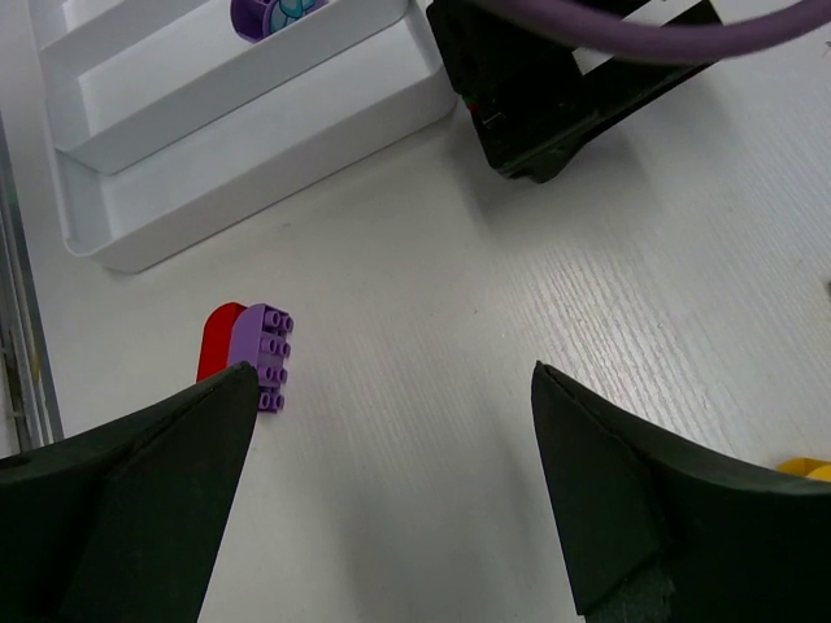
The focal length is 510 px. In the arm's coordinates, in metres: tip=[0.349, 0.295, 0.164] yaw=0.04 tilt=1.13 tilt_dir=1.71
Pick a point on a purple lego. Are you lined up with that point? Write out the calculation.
Purple lego: pixel (261, 331)
Spot straight below the gripper: (460, 407)
Gap right in the image ~ -0.111 m
Gap up in the image ~ 0.042 m
Image right, in the arm's axes = (cos(yaw), sin(yaw)) = (cos(0.04), sin(0.04)) = (0.999, 0.040)
Image up, in the arm's axes = (-sin(yaw), cos(yaw)) = (-0.040, 0.999)
Move = gap right * image right + gap up * image up = -0.111 * (0.999, 0.040) + 0.042 * (-0.040, 0.999) = (-0.113, 0.038) m
Target = tip + move = (0.349, 0.295) + (-0.113, 0.038) = (0.236, 0.333) m
Length of the move = sqrt((-0.113)**2 + 0.038**2) = 0.119 m
Lined up (within 0.02 m)? 0.119 >= 0.02, so no
